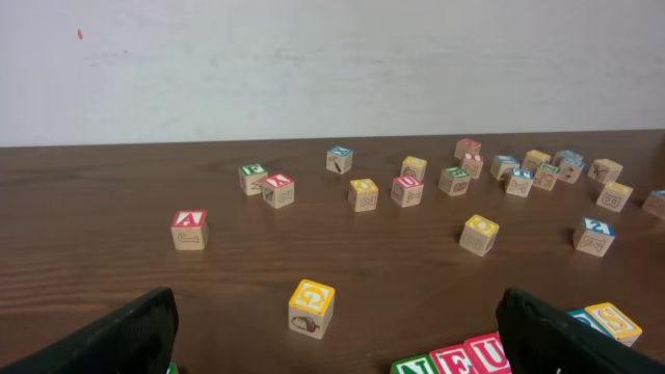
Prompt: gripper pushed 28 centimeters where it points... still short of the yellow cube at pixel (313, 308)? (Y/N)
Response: N

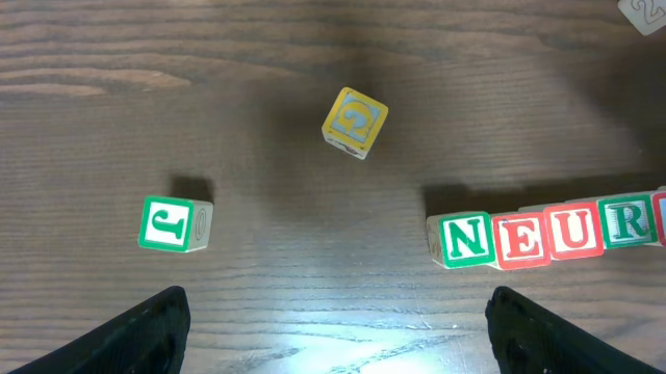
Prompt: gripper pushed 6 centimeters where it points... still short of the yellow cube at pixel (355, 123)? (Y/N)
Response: Y

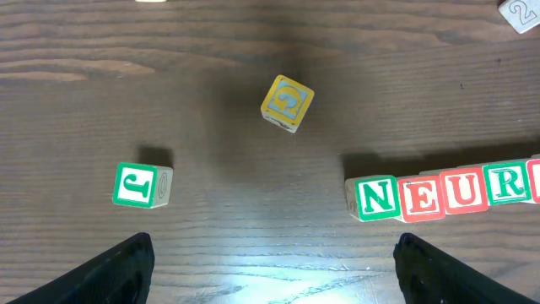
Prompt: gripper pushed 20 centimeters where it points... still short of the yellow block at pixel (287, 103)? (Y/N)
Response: N

